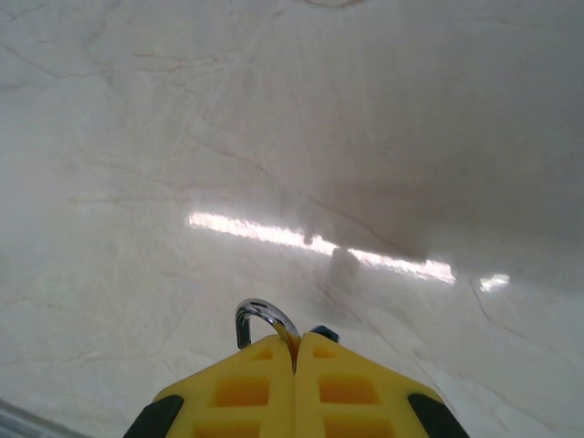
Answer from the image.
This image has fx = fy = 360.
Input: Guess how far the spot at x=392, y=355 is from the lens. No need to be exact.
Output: Around 131 mm.
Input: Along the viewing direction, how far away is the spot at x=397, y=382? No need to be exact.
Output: It's roughly 67 mm from the lens.
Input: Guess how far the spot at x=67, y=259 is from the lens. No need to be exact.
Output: About 167 mm from the camera.
